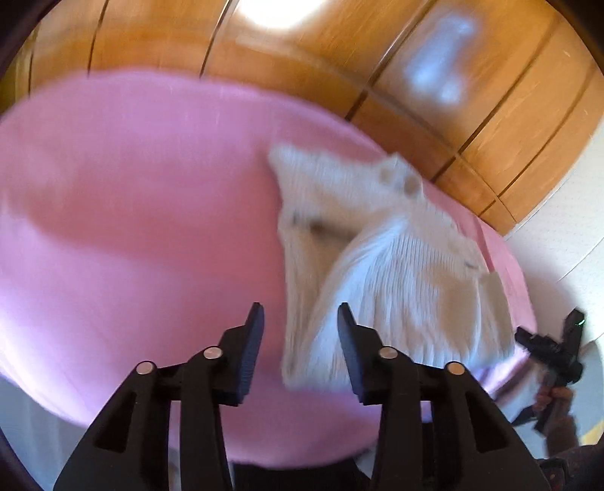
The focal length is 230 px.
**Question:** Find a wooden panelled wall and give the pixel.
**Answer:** (472, 94)

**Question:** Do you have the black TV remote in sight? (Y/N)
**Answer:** N

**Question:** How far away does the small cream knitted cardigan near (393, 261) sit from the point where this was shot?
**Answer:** The small cream knitted cardigan near (393, 261) appears at a camera distance of 23.7 centimeters.

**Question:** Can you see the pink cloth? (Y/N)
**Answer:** Y

